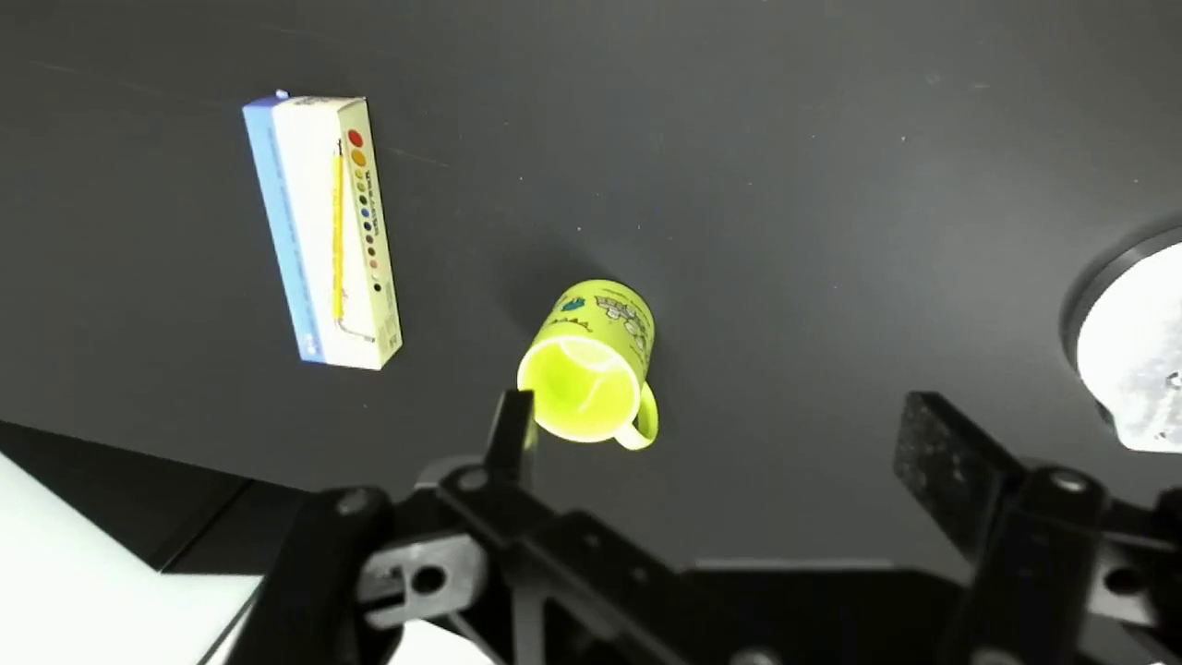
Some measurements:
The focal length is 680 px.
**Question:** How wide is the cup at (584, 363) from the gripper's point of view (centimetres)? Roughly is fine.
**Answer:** Maybe 9 cm.

